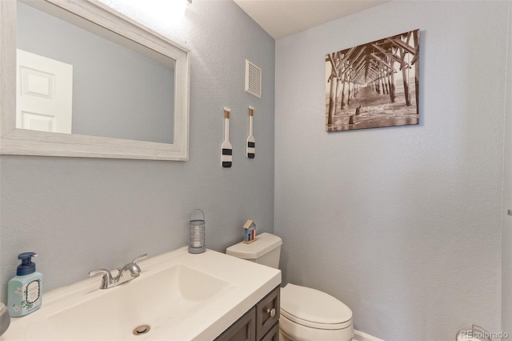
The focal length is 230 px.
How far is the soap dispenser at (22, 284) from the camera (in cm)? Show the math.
Endpoints: (24, 252), (24, 316)
Real size ≈ 18.7 cm
Size in the image = 316 - 252 = 64 px
Depth = focal length × real size / size in the image = 230 × 18.7 / 64 = 67.2 cm
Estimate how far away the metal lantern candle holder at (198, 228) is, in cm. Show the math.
Endpoints: (196, 208), (196, 253)
Real size ≈ 23.6 cm
Size in the image = 253 - 208 = 45 px
Depth = focal length × real size / size in the image = 230 × 23.6 / 45 = 120.6 cm
